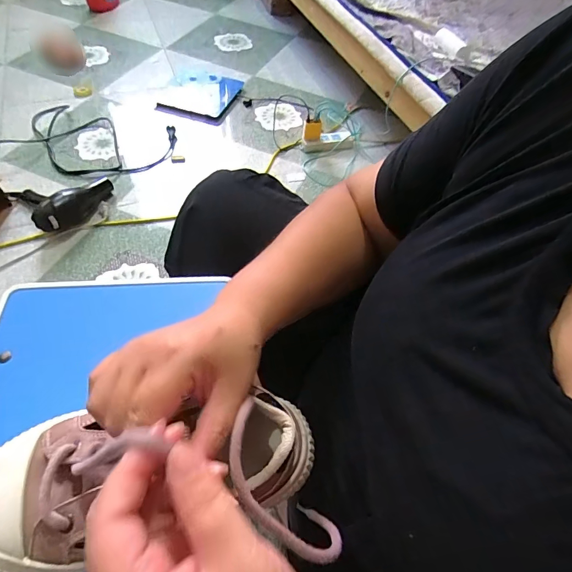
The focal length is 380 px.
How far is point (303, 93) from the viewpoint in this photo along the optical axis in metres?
1.47

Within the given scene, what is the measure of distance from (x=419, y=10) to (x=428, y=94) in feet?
1.75

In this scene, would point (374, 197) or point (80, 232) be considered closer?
point (374, 197)

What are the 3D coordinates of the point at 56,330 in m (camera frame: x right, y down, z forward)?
(-0.226, 0.044, 0.372)

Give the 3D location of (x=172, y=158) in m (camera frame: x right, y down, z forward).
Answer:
(-0.365, -0.411, 1.219)

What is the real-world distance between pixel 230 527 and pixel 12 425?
0.29 meters

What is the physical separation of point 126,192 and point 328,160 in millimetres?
638

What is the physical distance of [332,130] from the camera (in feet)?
4.33

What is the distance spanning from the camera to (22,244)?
3.198 feet

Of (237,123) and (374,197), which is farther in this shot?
(237,123)

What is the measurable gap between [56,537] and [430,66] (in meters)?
1.25

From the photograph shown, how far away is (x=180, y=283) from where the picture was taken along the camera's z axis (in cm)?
40.7

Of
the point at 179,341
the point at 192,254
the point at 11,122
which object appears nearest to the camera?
the point at 179,341

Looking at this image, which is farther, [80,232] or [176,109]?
[176,109]

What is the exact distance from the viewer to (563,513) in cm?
15.1

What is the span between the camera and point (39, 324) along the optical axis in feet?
1.21

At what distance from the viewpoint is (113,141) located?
4.120 feet

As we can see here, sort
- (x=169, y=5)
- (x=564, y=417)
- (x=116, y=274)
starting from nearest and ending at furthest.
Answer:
1. (x=564, y=417)
2. (x=116, y=274)
3. (x=169, y=5)

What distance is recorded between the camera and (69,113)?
4.306 ft

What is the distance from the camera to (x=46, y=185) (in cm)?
110.7

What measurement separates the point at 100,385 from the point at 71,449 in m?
0.07

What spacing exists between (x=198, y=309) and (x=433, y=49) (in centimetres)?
113.3

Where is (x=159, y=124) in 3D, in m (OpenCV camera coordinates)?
(-0.442, -0.563, 1.319)
